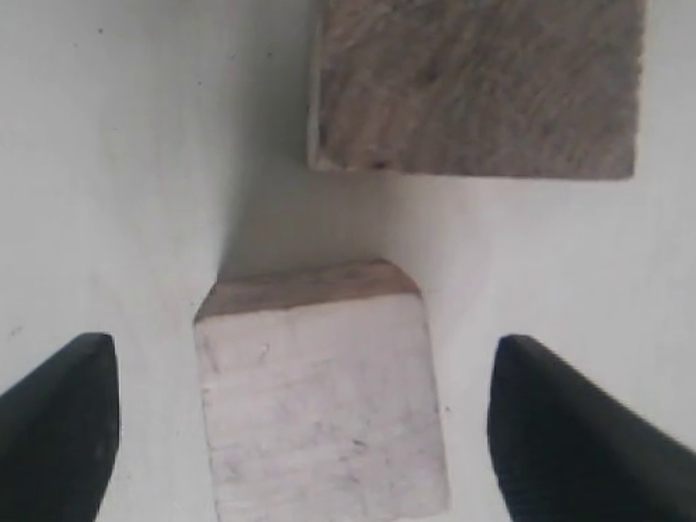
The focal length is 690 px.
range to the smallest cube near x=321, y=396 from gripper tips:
0.6 inches
